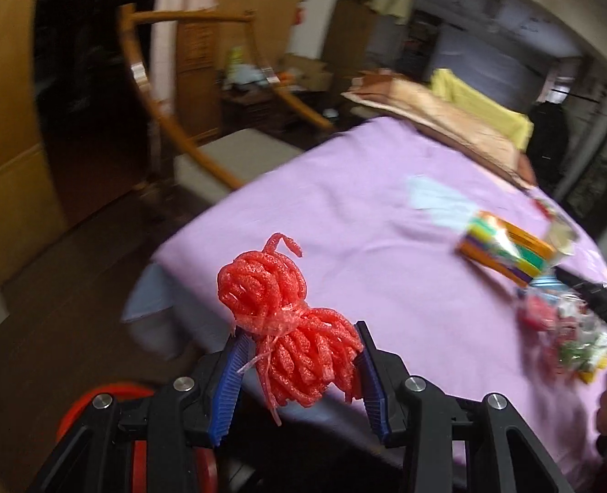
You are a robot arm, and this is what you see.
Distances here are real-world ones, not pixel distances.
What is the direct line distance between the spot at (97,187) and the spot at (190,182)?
51.0 inches.
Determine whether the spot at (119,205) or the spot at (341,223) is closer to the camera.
The spot at (341,223).
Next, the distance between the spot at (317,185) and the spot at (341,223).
2.3 inches.
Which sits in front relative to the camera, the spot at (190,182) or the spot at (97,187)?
The spot at (190,182).
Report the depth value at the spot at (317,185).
11.8 inches.
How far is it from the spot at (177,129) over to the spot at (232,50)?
60.6 inches.
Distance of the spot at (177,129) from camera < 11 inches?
No.
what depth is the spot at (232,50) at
62.2 inches.
